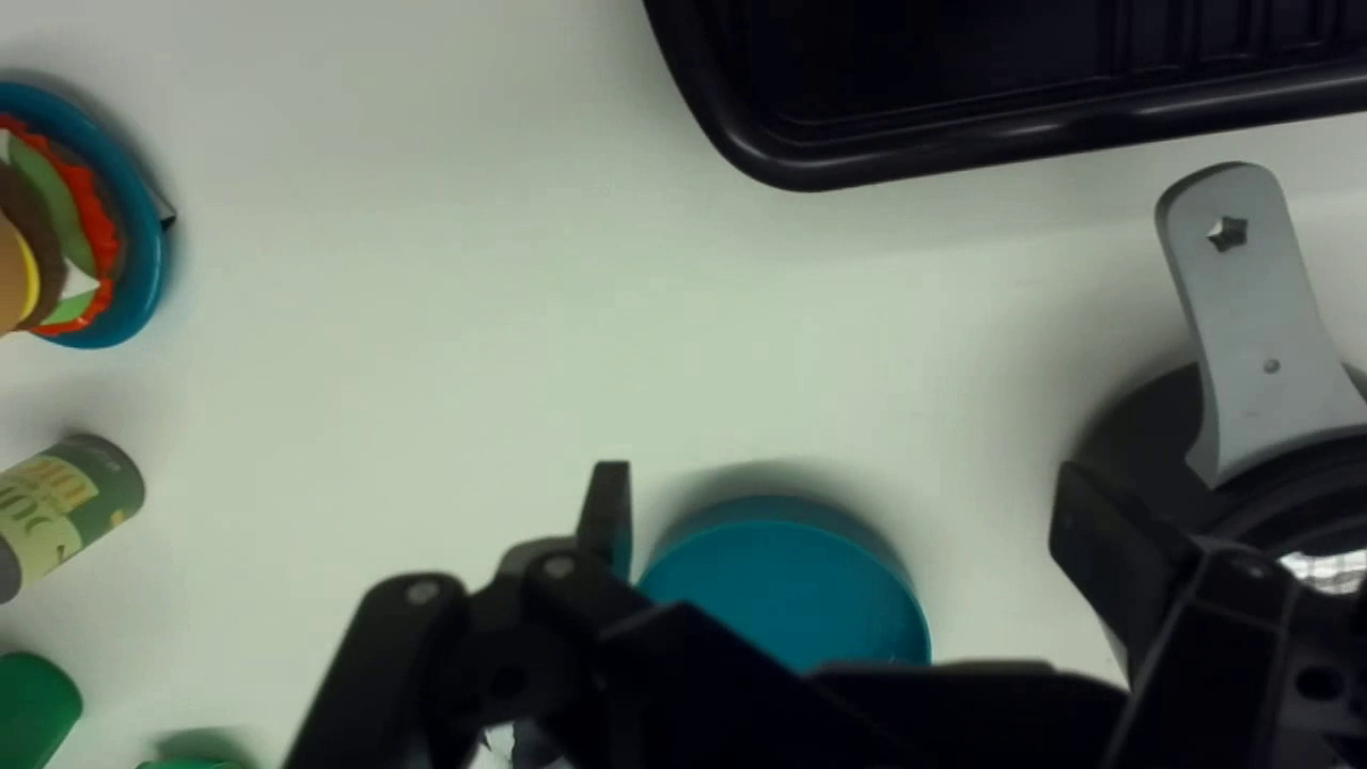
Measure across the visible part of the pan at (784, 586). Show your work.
True size ≈ 10.2 cm
Edge pixels: (679, 521), (930, 645)
Apparent size = √((930 − 679)² + (645 − 521)²) = 280 px
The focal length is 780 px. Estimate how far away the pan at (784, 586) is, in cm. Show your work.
Distance = focal length × true size ÷ apparent size = 780 × 10.2 ÷ 280 = 28.4 cm
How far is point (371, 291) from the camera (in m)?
0.29
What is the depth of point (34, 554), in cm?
30.0
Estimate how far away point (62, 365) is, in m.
0.32
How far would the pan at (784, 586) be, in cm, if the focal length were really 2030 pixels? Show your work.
Distance = focal length × true size ÷ apparent size = 2030 × 10.2 ÷ 280 = 74.0 cm
